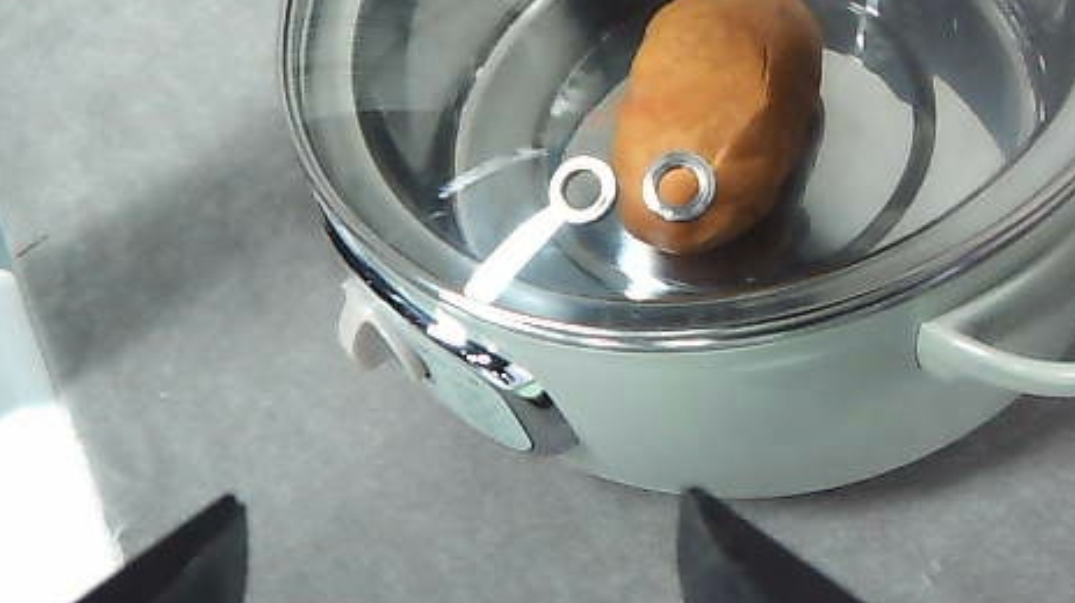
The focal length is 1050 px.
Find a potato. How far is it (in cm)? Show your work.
Location: (723, 105)
Edges: (628, 78), (808, 152)
Size in pixels = sqrt((808 - 628)^2 + (152 - 78)^2) = 195 px
Physical size: about 6.0 cm
Distance = focal length * physical size / size in pixels = 1050 * 6.0 / 195 = 32.3 cm
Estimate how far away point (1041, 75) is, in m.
0.309
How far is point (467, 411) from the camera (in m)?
0.322
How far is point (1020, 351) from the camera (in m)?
0.256
